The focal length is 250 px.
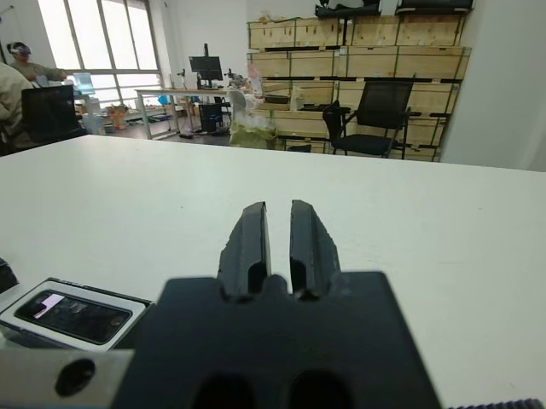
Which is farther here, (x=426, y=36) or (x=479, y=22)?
(x=426, y=36)

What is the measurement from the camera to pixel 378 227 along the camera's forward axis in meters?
0.333

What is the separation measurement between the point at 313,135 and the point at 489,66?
5.240 feet

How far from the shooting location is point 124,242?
30.4 cm

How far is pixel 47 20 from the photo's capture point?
3135mm

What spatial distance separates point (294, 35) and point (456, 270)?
134.27 inches

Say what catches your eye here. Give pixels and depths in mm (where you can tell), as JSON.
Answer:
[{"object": "person", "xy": [13, 80]}, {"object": "box", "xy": [21, 328], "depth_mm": 173}]

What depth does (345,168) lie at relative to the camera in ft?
1.791

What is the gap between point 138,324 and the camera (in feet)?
0.593

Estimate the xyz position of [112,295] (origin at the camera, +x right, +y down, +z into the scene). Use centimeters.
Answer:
(-13.5, 6.1, 20.1)

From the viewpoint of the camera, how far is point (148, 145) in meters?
0.720

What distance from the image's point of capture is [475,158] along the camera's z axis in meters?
2.220

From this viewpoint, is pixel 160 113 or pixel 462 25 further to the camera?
pixel 160 113

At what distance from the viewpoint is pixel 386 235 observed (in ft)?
1.035

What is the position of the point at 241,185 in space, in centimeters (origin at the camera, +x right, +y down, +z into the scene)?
(-7.5, -6.1, 46.3)

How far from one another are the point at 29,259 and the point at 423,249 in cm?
44.4

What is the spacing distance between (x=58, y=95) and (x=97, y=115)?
167.3 centimetres

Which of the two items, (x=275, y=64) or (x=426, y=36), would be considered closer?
(x=426, y=36)
